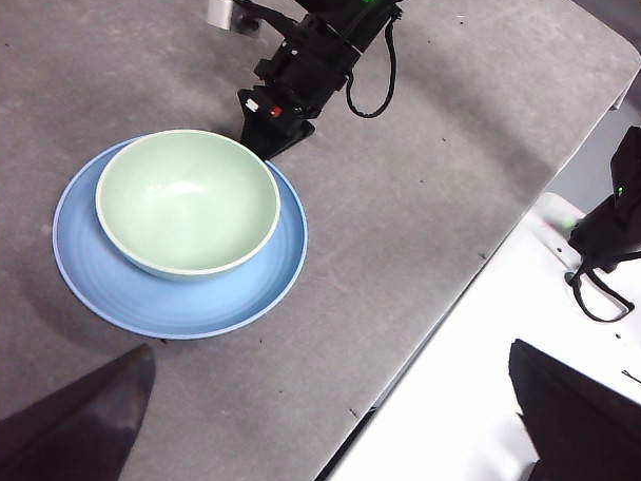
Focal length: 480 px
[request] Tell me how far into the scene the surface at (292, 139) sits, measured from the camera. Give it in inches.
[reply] 18 inches.
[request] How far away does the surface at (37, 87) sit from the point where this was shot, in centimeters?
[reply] 47 centimeters.
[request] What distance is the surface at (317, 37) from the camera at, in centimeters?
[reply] 40 centimeters.
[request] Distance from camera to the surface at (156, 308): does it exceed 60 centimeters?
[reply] No.
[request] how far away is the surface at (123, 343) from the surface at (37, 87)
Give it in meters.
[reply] 0.28 meters.
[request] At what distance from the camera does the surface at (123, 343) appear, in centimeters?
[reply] 37 centimeters.
